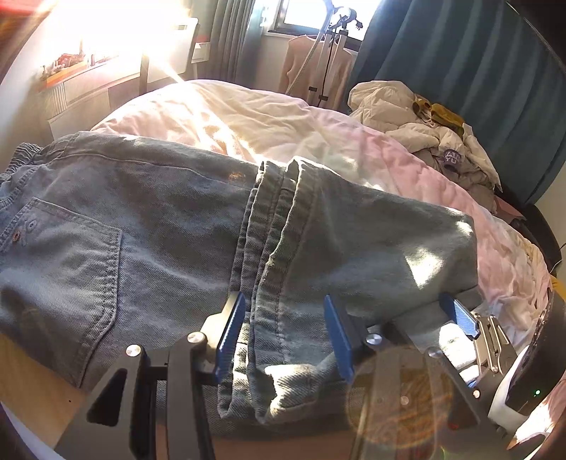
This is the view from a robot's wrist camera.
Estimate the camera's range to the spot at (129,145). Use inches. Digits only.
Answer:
6.0
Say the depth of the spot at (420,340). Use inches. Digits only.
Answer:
5.6
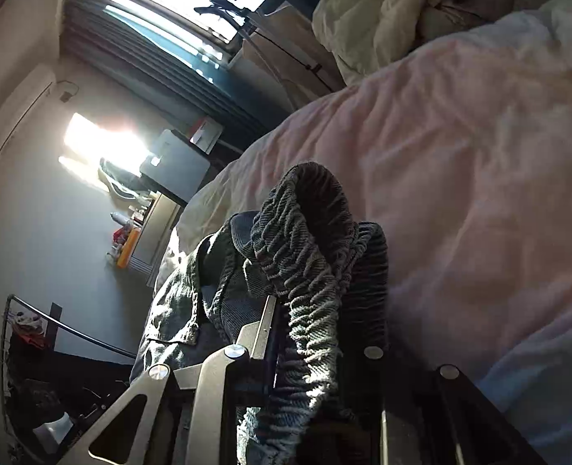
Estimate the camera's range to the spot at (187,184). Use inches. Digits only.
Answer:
47.8
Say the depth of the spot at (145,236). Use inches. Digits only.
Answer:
46.0
